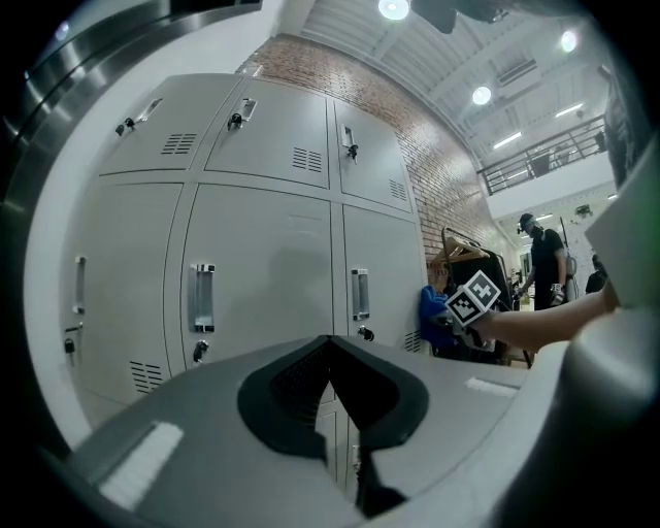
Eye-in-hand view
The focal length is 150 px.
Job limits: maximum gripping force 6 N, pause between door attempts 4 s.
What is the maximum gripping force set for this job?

The maximum gripping force is 6 N.

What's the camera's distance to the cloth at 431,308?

35.2 centimetres

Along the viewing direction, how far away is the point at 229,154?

24.9 centimetres

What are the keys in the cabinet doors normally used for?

They are used to lock and unlock the doors.

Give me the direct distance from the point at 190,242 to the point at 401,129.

252.9 centimetres

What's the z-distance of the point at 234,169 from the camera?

25.1 centimetres

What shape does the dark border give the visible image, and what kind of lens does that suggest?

Roughly circular, suggesting a fisheye lens

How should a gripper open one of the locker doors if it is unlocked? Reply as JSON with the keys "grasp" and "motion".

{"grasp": "hold the door's handle", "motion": "pull gently and let the door swing on its hinges"}

